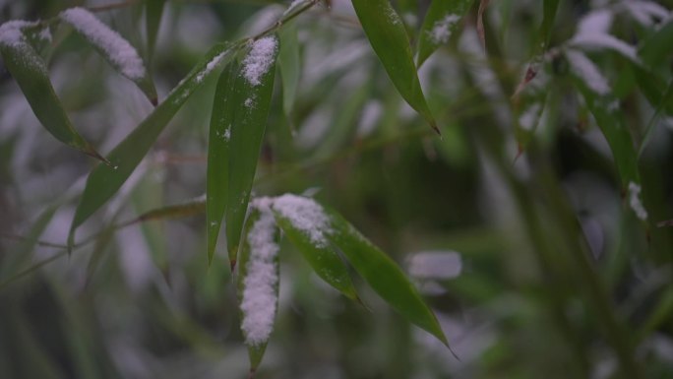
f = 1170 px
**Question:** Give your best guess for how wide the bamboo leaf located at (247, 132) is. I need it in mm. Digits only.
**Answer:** 13

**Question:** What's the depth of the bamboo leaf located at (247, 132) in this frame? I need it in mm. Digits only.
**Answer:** 464

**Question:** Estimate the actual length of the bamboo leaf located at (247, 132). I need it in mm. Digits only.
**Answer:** 90

